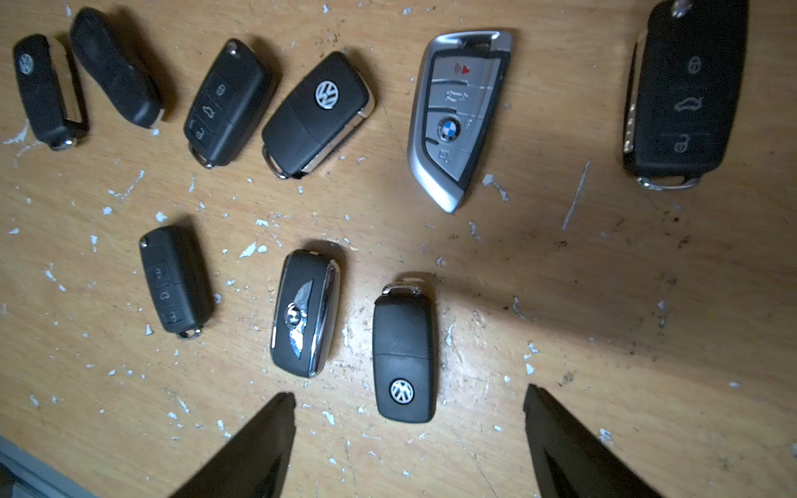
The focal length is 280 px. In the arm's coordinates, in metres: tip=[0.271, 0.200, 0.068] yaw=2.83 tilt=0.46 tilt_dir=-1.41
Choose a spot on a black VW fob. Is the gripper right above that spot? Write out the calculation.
Black VW fob: pixel (403, 357)
Spot straight below the gripper: (424, 350)
Gap right in the picture ≈ -0.010 m
Gap up in the picture ≈ -0.004 m
Picture right, in the arm's axes = (cos(yaw), sin(yaw)) = (cos(2.83), sin(2.83)) = (-0.952, 0.307)
Picture up, in the arm's axes = (-sin(yaw), cos(yaw)) = (-0.307, -0.952)
Move = gap right * picture right + gap up * picture up = -0.010 * (-0.952, 0.307) + (-0.004) * (-0.307, -0.952) = (0.011, 0.001) m
Target = tip + move = (0.271, 0.200) + (0.011, 0.001) = (0.282, 0.201) m
Distance to move = sqrt(0.011^2 + 0.001^2) = 0.011 m
Lined up (within 0.02 m)? 0.011 < 0.02, so yes
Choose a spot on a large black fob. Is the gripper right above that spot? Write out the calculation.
Large black fob: pixel (685, 90)
Spot straight below the gripper: (424, 350)
Gap right in the picture ≈ 0.102 m
Gap up in the picture ≈ 0.107 m
Picture right, in the arm's axes = (cos(yaw), sin(yaw)) = (cos(2.83), sin(2.83)) = (-0.952, 0.307)
Picture up, in the arm's axes = (-sin(yaw), cos(yaw)) = (-0.307, -0.952)
Move = gap right * picture right + gap up * picture up = 0.102 * (-0.952, 0.307) + 0.107 * (-0.307, -0.952) = (-0.130, -0.071) m
Target = tip + move = (0.271, 0.200) + (-0.130, -0.071) = (0.141, 0.129) m
Distance to move = sqrt((-0.130)^2 + (-0.071)^2) = 0.148 m
Lined up (within 0.02 m)? 0.148 >= 0.02, so no
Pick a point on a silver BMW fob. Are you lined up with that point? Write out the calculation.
Silver BMW fob: pixel (457, 116)
Spot straight below the gripper: (424, 350)
Gap right in the picture ≈ 0.015 m
Gap up in the picture ≈ 0.105 m
Picture right, in the arm's axes = (cos(yaw), sin(yaw)) = (cos(2.83), sin(2.83)) = (-0.952, 0.307)
Picture up, in the arm's axes = (-sin(yaw), cos(yaw)) = (-0.307, -0.952)
Move = gap right * picture right + gap up * picture up = 0.015 * (-0.952, 0.307) + 0.105 * (-0.307, -0.952) = (-0.047, -0.095) m
Target = tip + move = (0.271, 0.200) + (-0.047, -0.095) = (0.224, 0.105) m
Distance to move = sqrt((-0.047)^2 + (-0.095)^2) = 0.106 m
Lined up (within 0.02 m)? 0.106 >= 0.02, so no
